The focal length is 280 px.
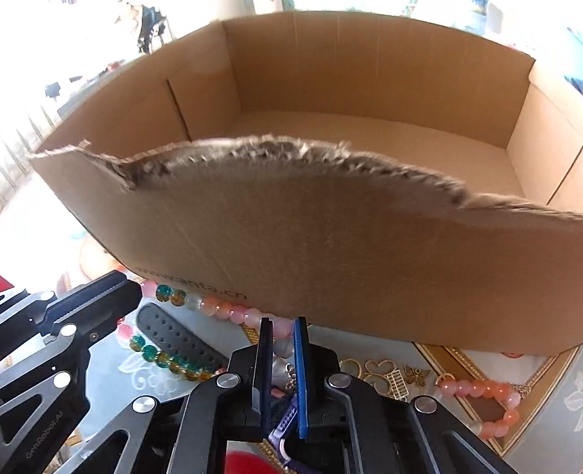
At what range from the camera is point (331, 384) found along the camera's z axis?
2.82 inches

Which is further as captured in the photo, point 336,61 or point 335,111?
point 335,111

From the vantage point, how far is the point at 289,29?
6.92 inches

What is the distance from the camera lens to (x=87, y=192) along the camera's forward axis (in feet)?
0.263

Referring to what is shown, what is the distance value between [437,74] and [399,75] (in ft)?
0.103

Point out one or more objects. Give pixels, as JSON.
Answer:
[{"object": "multicoloured bead string", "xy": [208, 307]}, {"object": "black perforated watch strap", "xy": [179, 340]}]

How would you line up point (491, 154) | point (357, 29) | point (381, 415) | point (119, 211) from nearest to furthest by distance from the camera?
point (381, 415)
point (119, 211)
point (357, 29)
point (491, 154)

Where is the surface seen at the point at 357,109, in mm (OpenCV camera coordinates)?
(58, -115, 224)

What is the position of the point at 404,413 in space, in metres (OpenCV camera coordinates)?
(0.033, 0.050, 0.063)

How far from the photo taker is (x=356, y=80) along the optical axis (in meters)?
0.200

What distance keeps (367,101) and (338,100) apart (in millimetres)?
26

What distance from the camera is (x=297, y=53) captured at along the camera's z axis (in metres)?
0.193

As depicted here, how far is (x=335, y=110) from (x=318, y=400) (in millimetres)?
232

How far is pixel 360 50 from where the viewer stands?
0.579ft

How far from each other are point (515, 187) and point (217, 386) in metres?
0.242

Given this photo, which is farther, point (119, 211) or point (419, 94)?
point (419, 94)

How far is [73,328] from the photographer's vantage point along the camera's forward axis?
92mm

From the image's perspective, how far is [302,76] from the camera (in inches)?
8.32
